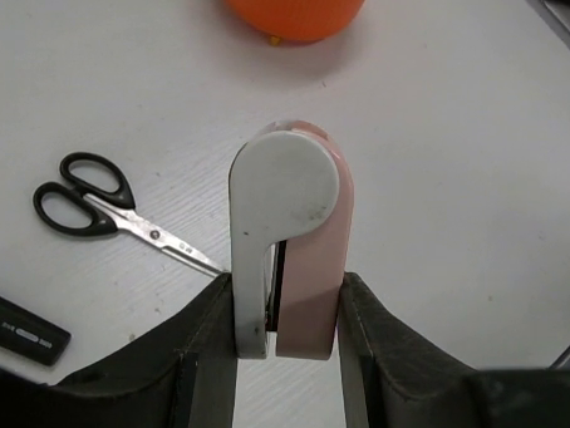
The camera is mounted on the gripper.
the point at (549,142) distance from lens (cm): 49
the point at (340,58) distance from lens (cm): 48
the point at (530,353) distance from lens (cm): 39
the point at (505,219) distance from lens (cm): 44
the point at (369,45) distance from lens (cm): 49
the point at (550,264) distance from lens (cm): 43
